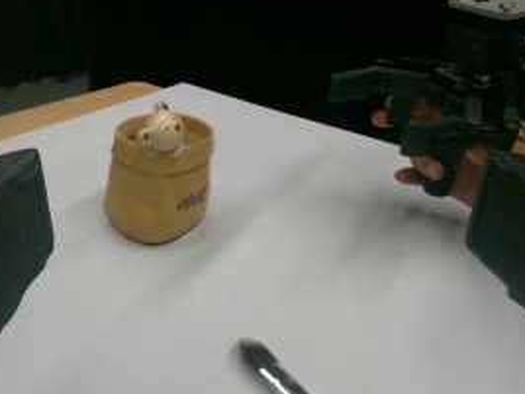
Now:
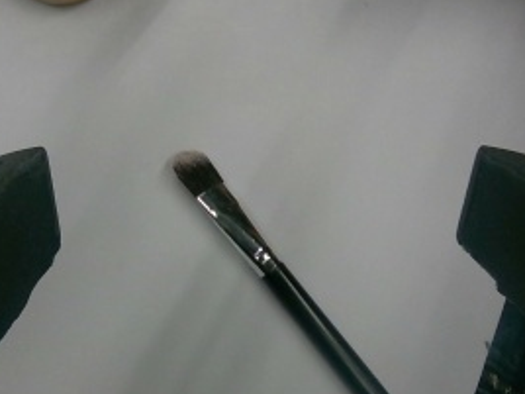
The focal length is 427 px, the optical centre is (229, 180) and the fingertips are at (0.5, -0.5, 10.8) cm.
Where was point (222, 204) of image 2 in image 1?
[281, 376]
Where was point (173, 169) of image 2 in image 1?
[238, 347]
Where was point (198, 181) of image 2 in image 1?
[259, 355]
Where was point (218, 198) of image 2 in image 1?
[277, 372]
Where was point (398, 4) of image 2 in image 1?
[383, 254]
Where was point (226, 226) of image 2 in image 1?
[287, 392]
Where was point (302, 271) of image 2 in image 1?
out of view
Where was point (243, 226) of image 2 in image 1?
out of view
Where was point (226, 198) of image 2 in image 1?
[284, 373]
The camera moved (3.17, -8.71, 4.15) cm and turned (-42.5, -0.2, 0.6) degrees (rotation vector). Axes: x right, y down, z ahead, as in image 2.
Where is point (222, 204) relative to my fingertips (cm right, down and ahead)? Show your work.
Match in image 1: (281, 376)
Lens distortion: small
With the camera's turn undone = (281, 376) rotated by (42.5, 0.2, -0.6) degrees = (280, 42)
Parallax in y = 42 - 204 = -162 px
Pixels from centre = 42 - 180 = -138 px
Depth = (focal length * move down - pixels from centre * move ahead) / parallax = (427 * (-8.71) - (-138) * 4.15) / (-162) = (-3719.17 - (-572.7)) / (-162) = -3146.47 / (-162) = 19.4 cm
Right of the camera = (x - centre x) * depth / focal length = (222 - 229) * 19.4 / 427 = -0.3 cm
Down from the camera = (y - centre y) * depth / focal length = (204 - 180) * 19.4 / 427 = 1.1 cm
Offset = (right, down, depth) - fingertips = (-0.3, 1.1, 19.4) - (0.5, -0.5, 10.8) = (-0.8, 1.6, 8.6) cm
Between the fingers? no
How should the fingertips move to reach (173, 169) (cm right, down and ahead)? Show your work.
Match in image 1: (238, 347)
Lens distortion: small
With the camera's turn undone = (238, 347) rotated by (42.5, 0.2, -0.6) degrees = (240, 15)
Parallax in y = 15 - 169 = -154 px
Pixels from centre = 15 - 180 = -165 px
Depth = (focal length * move down - pixels from centre * move ahead) / parallax = (427 * (-8.71) - (-165) * 4.15) / (-154) = (-3719.17 - (-684.75)) / (-154) = -3034.42 / (-154) = 19.7 cm
Right of the camera = (x - centre x) * depth / focal length = (173 - 229) * 19.7 / 427 = -2.6 cm
Down from the camera = (y - centre y) * depth / focal length = (169 - 180) * 19.7 / 427 = -0.5 cm
Offset = (right, down, depth) - fingertips = (-2.6, -0.5, 19.7) - (0.5, -0.5, 10.8) = (-3.1, 0.0, 8.9) cm
Between the fingers? no
